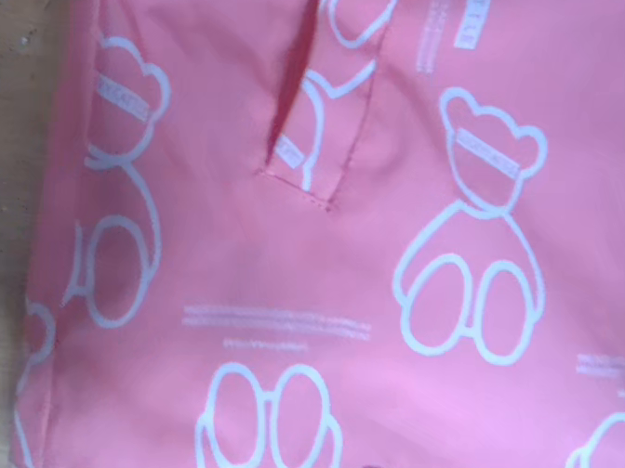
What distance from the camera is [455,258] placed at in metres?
0.17

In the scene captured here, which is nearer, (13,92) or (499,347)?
(13,92)

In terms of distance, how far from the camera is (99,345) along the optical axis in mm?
147

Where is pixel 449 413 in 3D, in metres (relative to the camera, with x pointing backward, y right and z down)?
(-0.177, 0.031, 0.041)

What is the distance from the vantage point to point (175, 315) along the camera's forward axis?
152mm

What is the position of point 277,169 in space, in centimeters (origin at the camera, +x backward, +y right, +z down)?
(-15.4, -0.9, -1.5)

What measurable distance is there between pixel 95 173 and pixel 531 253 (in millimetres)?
111

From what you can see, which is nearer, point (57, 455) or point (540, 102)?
point (57, 455)

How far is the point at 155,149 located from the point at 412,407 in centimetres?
8.8

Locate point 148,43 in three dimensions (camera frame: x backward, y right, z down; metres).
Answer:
(-0.142, -0.039, -0.043)

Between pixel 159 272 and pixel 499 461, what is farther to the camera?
pixel 499 461

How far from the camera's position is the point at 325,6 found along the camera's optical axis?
15.1 centimetres

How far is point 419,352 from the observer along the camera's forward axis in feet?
0.56

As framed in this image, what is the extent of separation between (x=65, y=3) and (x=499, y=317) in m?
0.13

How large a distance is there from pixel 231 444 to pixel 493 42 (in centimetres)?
11.2

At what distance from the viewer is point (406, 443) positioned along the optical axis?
0.18 metres

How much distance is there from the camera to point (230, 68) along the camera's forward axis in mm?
148

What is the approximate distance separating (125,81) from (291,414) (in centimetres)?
8.8

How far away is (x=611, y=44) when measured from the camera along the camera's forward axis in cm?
17.3

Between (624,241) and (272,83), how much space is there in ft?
0.32

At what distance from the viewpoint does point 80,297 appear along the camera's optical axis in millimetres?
145
